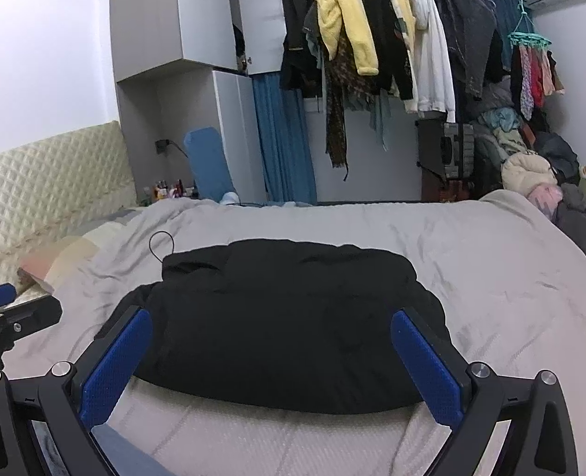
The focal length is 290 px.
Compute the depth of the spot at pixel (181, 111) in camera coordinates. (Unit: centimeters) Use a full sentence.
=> Along the camera's viewing axis, the spot at pixel (181, 111) is 156.3cm out.
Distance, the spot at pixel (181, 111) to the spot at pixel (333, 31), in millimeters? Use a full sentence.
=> distance from the spot at pixel (181, 111) to the spot at pixel (333, 31) is roughly 1035mm
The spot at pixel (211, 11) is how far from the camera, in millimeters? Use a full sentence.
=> The spot at pixel (211, 11) sits 1279mm from the camera.
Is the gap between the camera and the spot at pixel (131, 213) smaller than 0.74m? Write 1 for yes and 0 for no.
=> 0
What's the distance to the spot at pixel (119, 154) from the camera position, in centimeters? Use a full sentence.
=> The z-distance from the camera to the spot at pixel (119, 154) is 124.1cm.
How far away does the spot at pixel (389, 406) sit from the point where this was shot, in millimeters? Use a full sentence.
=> Seen from the camera, the spot at pixel (389, 406) lies at a depth of 305mm.
